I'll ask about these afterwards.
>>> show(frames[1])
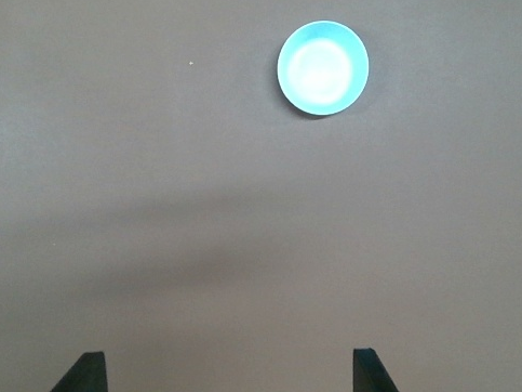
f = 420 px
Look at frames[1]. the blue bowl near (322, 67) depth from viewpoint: 59.0cm
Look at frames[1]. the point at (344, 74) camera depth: 58.9cm
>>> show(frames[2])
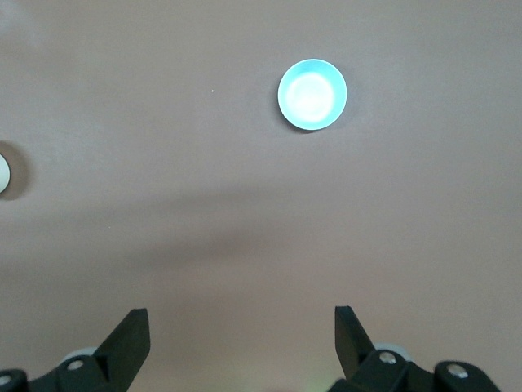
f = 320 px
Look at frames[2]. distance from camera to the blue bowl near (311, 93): 58.5cm
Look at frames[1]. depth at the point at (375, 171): 61.5cm
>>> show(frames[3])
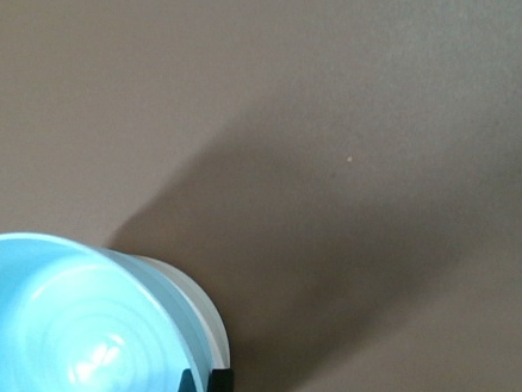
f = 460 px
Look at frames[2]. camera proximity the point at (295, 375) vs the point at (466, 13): the point at (466, 13)
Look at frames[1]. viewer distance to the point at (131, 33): 59.3cm
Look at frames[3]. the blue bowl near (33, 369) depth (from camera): 18.3cm
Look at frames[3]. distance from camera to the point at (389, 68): 20.1cm
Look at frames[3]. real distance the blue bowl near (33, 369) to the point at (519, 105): 22.6cm
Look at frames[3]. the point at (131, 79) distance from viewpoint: 22.9cm
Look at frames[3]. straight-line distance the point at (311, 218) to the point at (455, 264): 6.5cm
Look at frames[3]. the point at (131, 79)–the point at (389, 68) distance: 12.1cm
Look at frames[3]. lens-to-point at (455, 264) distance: 20.2cm
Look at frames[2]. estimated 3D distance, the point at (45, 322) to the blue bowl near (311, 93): 75.6cm
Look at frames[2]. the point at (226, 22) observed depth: 57.2cm
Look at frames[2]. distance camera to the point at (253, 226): 64.0cm
